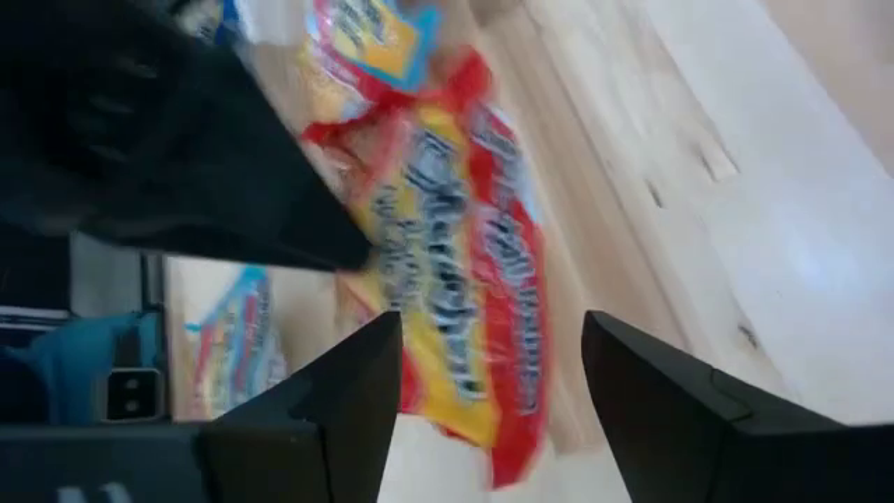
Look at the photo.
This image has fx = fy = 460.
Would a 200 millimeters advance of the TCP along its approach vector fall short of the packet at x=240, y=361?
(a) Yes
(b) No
(b)
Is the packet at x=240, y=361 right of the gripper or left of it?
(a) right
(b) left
(b)
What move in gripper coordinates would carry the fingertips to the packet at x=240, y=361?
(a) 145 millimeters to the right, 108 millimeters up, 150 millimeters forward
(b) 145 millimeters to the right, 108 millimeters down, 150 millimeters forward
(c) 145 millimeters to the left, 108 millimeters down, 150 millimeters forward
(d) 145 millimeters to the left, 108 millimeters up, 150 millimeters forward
(c)
